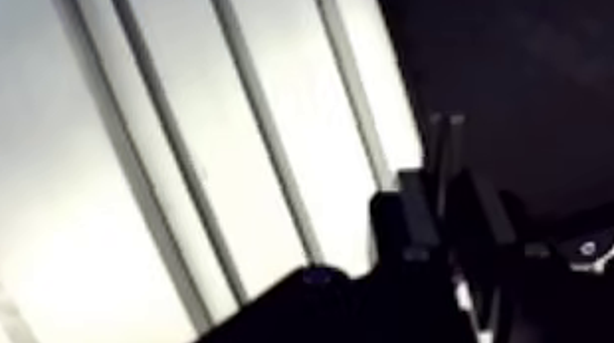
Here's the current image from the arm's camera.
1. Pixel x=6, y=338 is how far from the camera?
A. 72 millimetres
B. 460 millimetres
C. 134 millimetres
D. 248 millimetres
B.
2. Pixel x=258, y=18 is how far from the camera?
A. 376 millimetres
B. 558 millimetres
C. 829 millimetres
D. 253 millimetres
A.
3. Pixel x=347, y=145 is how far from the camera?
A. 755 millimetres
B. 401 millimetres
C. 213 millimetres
B.
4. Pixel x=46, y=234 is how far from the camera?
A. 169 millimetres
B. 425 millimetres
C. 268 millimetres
B.
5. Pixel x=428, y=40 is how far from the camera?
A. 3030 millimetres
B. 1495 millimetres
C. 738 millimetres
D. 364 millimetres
D.
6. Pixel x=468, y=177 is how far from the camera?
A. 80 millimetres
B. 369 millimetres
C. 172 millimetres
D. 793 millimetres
C.
